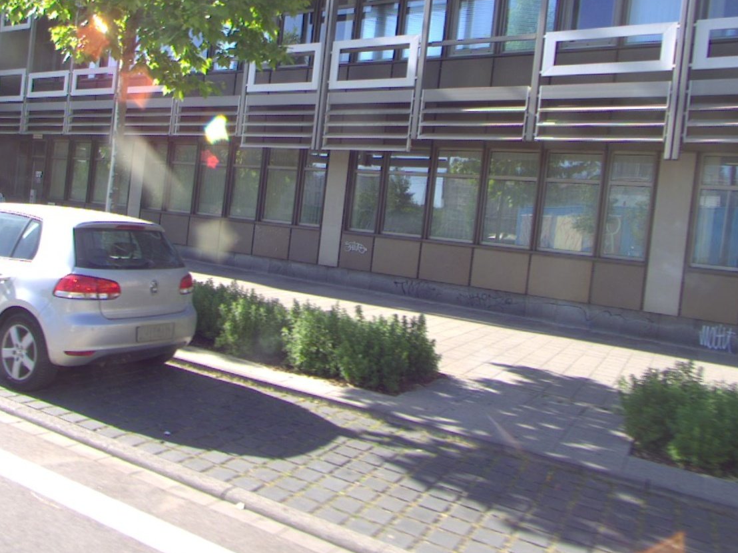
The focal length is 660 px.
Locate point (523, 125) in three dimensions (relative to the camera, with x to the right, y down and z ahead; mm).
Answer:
(3018, -2892, 13383)

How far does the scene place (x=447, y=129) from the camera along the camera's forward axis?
1521 cm

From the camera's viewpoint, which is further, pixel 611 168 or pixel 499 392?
pixel 611 168

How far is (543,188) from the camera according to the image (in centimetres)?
1435

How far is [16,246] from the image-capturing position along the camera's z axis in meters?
5.80

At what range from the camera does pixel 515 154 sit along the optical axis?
14.9 m

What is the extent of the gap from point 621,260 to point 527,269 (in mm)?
1778

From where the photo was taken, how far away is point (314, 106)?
622 inches

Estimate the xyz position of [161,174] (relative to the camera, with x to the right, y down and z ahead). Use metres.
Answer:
(-6.59, -3.10, 20.12)

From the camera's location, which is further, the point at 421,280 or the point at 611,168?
the point at 421,280

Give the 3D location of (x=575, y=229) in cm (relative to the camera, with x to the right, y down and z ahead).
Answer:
(425, -95, 1433)

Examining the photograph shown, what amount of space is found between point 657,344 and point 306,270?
8189 millimetres

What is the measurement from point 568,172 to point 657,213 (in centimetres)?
197

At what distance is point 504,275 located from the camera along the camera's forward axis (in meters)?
14.7

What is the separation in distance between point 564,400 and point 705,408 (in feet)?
6.27

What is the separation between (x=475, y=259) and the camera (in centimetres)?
1495

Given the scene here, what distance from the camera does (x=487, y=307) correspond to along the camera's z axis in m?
14.9

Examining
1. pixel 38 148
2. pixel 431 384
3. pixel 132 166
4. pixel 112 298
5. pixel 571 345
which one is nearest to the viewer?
pixel 112 298

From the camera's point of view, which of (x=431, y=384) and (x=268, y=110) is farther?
(x=268, y=110)

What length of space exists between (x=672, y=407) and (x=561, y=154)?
9.21 m

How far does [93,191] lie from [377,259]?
11.3 metres

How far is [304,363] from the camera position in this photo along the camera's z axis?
6.89 m

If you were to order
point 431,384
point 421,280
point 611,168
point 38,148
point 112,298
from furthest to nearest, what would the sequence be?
point 38,148, point 421,280, point 611,168, point 431,384, point 112,298
